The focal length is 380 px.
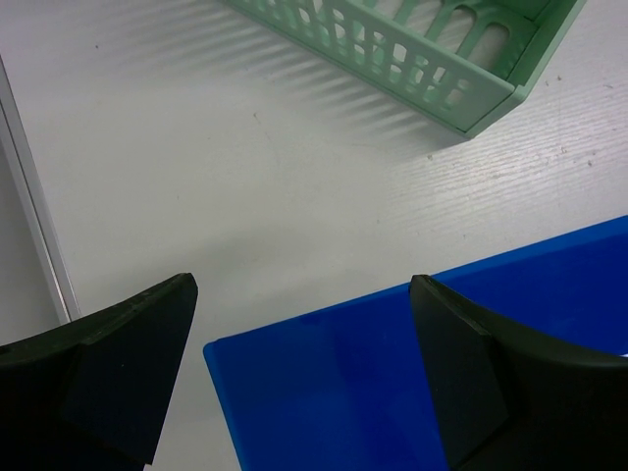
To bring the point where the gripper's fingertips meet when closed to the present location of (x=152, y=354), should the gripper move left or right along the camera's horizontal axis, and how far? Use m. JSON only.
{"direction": "left", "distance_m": 0.042}

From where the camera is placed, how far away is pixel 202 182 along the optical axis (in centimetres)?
27.8

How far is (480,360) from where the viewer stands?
86 mm

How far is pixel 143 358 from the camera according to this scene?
0.11 metres

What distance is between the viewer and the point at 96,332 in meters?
0.09

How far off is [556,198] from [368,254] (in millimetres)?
128

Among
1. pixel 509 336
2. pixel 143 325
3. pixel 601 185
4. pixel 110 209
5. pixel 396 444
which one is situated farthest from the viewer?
pixel 110 209

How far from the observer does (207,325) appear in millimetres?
284

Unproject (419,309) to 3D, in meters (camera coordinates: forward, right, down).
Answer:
(0.139, 0.037, 0.025)

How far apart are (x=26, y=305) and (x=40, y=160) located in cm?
11.7

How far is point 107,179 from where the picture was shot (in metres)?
0.29

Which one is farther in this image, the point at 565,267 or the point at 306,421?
the point at 306,421

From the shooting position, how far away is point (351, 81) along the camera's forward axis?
0.852 ft

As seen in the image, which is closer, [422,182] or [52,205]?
[422,182]

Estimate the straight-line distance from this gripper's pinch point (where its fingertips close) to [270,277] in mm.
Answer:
129

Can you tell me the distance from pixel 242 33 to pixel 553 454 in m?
0.29

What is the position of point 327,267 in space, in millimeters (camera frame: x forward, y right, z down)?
(269, 7, 19)

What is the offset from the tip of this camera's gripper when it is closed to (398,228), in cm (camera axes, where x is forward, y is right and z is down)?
(11.2, 6.2, -2.5)

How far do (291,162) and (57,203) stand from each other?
0.614 feet

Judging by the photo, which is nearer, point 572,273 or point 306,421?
point 572,273

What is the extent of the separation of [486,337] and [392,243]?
0.18 metres

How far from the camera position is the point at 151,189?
0.28 metres

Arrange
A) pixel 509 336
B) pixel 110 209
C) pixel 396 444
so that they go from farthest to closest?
1. pixel 110 209
2. pixel 396 444
3. pixel 509 336

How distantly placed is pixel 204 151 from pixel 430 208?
16.4 cm

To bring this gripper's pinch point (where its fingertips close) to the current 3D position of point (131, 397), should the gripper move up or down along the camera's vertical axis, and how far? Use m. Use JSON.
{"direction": "down", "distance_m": 0.025}

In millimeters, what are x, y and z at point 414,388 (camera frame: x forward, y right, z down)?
(264, 68, 102)

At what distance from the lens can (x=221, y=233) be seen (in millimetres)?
278
